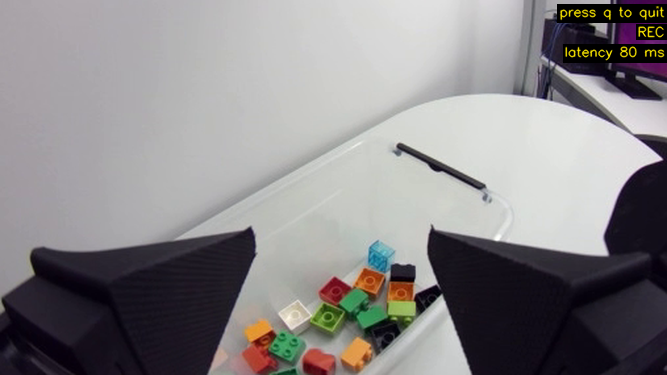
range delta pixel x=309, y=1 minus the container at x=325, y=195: 135 millimetres
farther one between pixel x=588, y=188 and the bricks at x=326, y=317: pixel x=588, y=188
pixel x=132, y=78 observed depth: 332 millimetres
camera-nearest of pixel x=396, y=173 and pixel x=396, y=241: pixel x=396, y=173
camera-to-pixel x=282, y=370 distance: 278 millimetres
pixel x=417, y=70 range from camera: 739 millimetres
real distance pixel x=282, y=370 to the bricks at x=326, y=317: 88 millimetres
